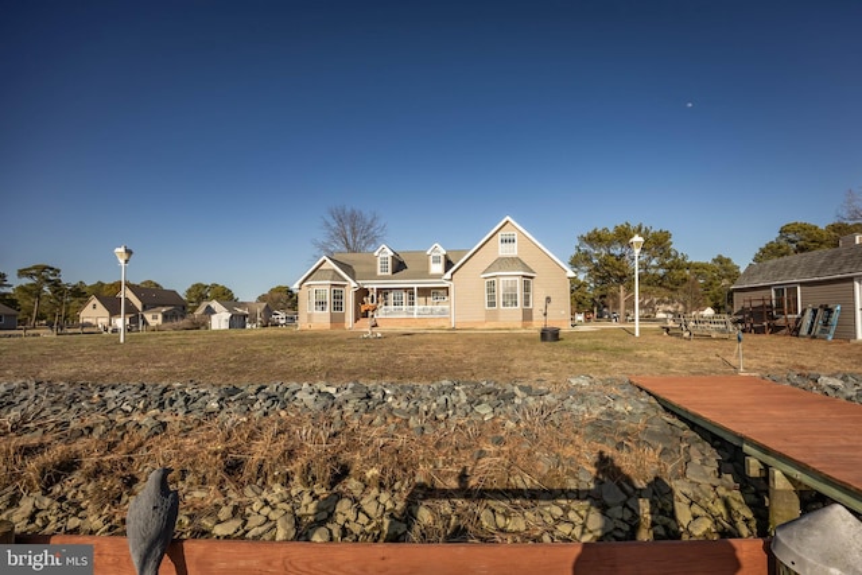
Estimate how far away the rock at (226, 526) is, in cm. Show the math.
Edges: (213, 533), (243, 522)
Real size ≈ 35.4 cm
Apparent size = √((243 − 213)² + (533 − 522)²) = 32 px
Focal length ≈ 410 px
Distance = focal length × real size / apparent size = 410 × 35.4 / 32 = 453.6 cm
